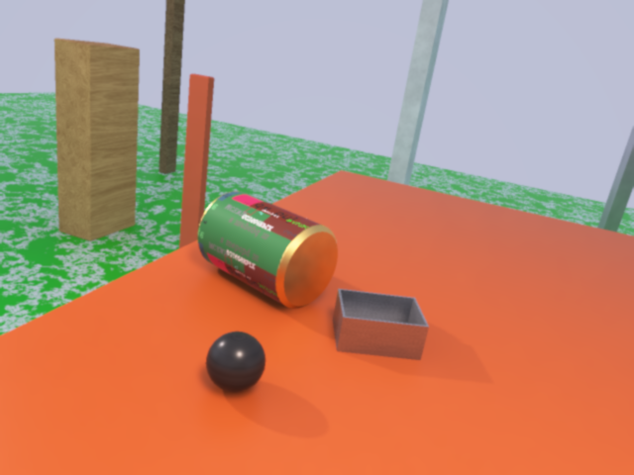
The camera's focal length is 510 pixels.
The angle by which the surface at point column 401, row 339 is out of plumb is 0°.
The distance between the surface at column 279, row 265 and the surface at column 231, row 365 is 11.2 centimeters.
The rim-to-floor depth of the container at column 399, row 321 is 2.7 centimeters.
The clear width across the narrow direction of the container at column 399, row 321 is 4.4 centimeters.
